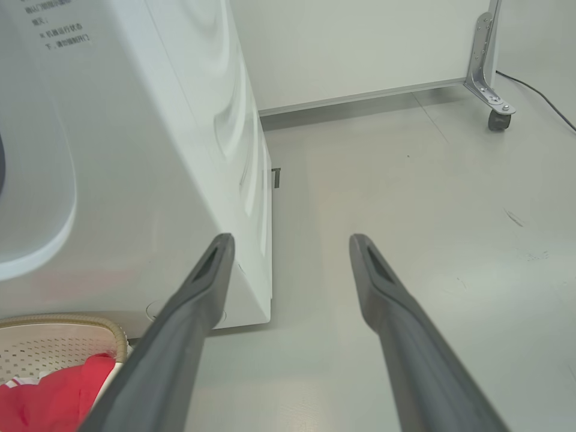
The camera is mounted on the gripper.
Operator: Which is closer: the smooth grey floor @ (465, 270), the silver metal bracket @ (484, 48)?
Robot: the smooth grey floor
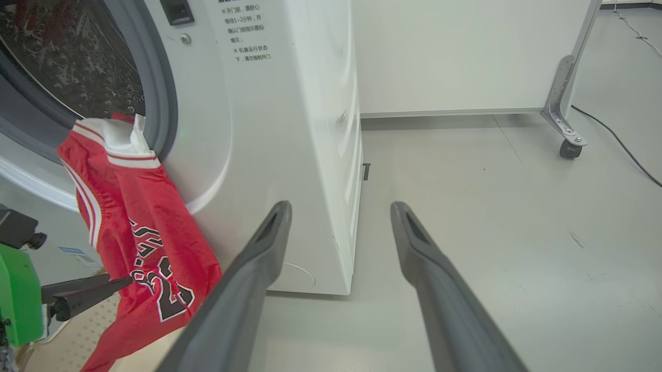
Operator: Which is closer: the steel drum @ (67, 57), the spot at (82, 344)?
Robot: the spot at (82, 344)
